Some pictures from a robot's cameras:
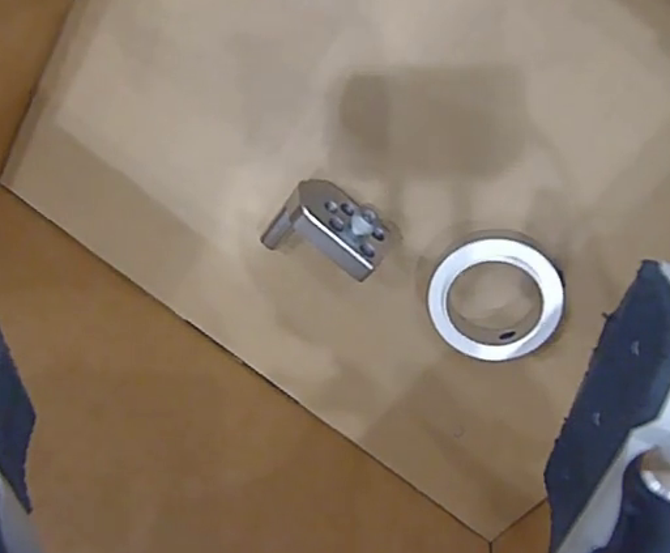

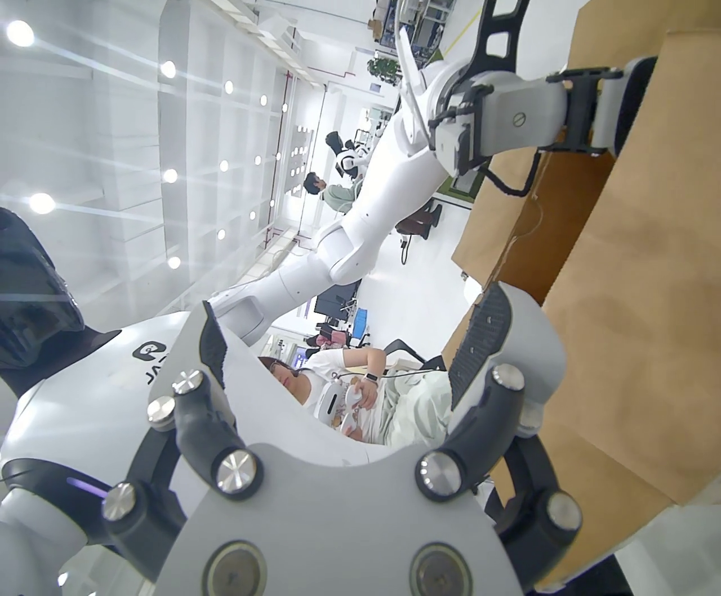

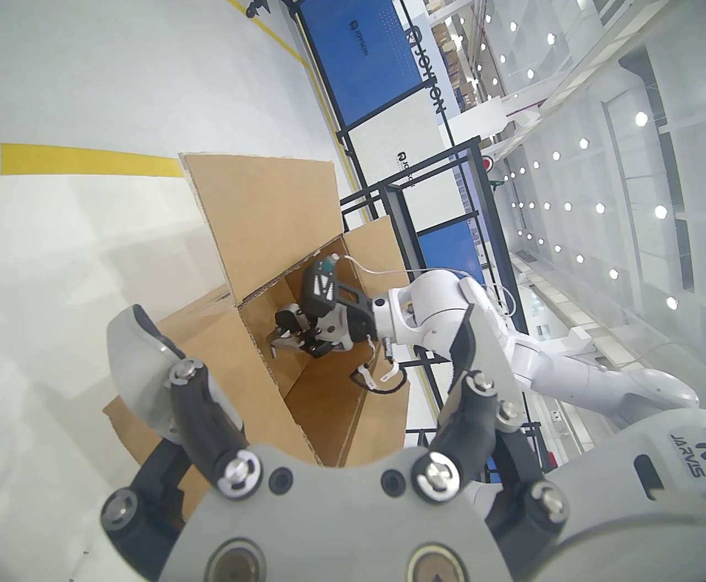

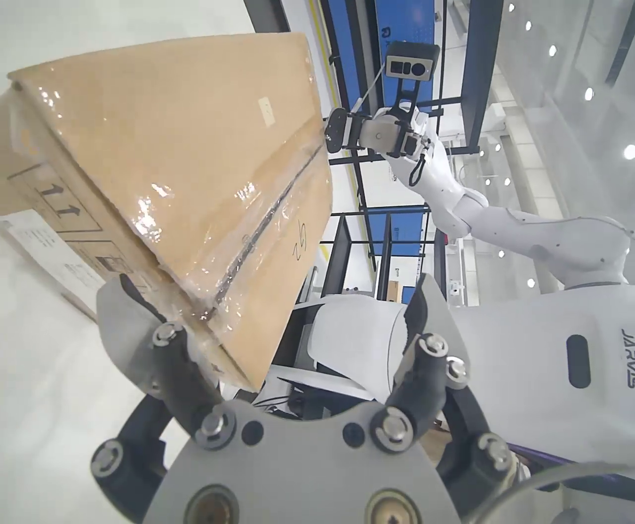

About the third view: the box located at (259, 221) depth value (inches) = 9.8
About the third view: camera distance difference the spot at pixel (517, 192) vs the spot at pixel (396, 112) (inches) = 105.1
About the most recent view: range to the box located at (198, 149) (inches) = 5.0
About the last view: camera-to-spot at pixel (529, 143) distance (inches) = 140.3
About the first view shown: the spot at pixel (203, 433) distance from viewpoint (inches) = 9.6
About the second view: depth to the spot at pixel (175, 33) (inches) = 152.7
